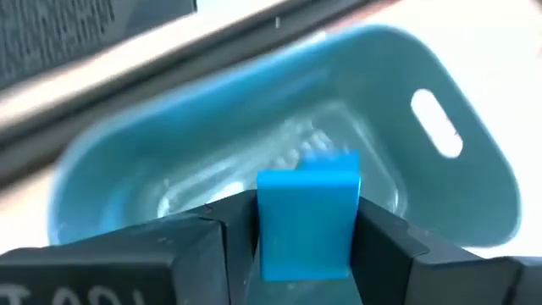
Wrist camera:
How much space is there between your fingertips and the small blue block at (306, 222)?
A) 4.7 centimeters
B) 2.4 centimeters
B
